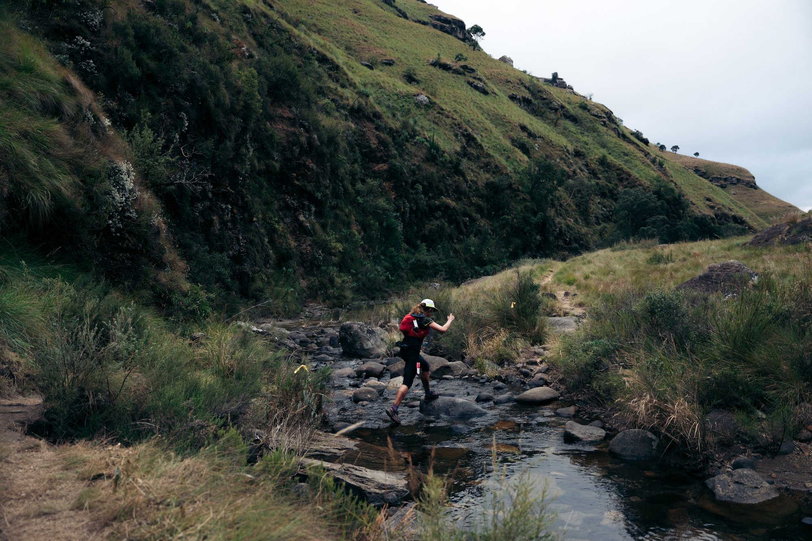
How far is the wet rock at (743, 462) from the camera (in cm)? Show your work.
Edge pixels: (731, 463), (754, 464)
Physical span ≈ 26.0 cm
Span in the image = √((754 - 731)² + (464 - 463)²) = 23 px
Focal length ≈ 460 px
Depth = focal length · physical span / span in the image = 460 · 26.0 / 23 = 520.0 cm
